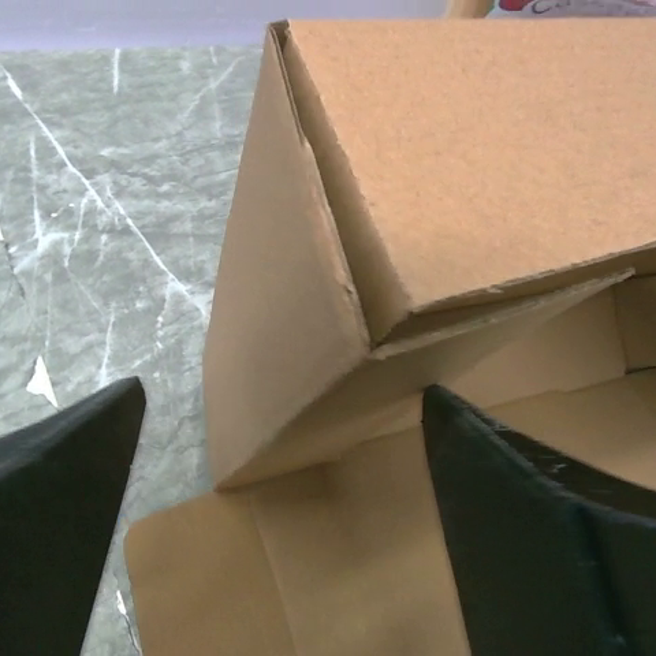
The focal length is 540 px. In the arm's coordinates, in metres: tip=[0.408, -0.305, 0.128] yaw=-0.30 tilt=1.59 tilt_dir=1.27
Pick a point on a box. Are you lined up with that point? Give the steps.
Box: at (492, 219)
Going straight down, the gripper lands at: (280, 394)
Error right in the picture ~ 0.015 m
Error up in the picture ~ -0.018 m, after correcting for the viewing angle (in raw pixels, the point is above the landing spot)
Picture right, in the arm's axes = (cos(yaw), sin(yaw)) = (cos(-0.30), sin(-0.30)) = (0.955, -0.296)
Picture up, in the arm's axes = (-sin(yaw), cos(yaw)) = (0.296, 0.955)
Move = error right * picture right + error up * picture up = 0.015 * (0.955, -0.296) + (-0.018) * (0.296, 0.955) = (0.009, -0.022) m
Goal = tip + move = (0.408, -0.305) + (0.009, -0.022) = (0.417, -0.327) m
Length of the move = sqrt(0.009**2 + (-0.022)**2) = 0.024 m
Lined up (within 0.02 m)? 0.024 >= 0.02, so no
